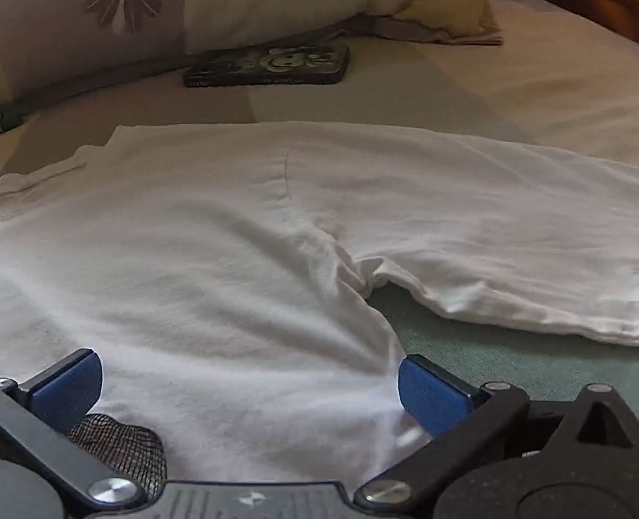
* **camera range to the dark phone case at (268, 65):** 42.0 cm
* **point (500, 450) depth:** 7.9 cm
* **point (382, 445) z distance from camera:** 14.6 cm
